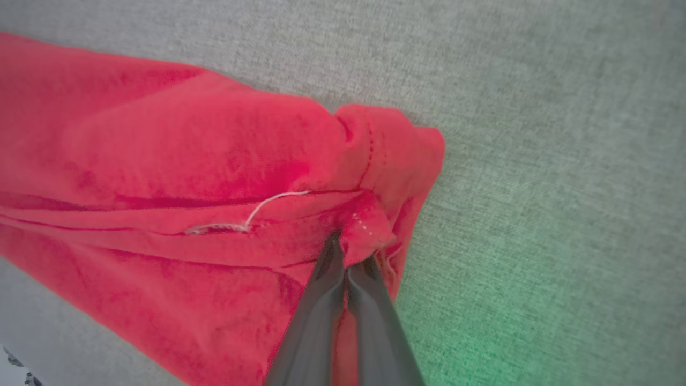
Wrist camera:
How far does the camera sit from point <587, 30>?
around 8.4 centimeters
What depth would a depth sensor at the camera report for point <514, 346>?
around 8.5 centimeters
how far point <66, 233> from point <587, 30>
around 22.6 centimeters
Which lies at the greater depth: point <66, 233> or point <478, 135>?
point <66, 233>
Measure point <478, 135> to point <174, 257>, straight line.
around 12.4 centimeters
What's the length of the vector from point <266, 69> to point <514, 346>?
around 13.5 centimeters
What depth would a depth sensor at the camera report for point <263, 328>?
around 10.0 centimeters
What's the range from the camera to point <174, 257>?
around 10.6 centimeters
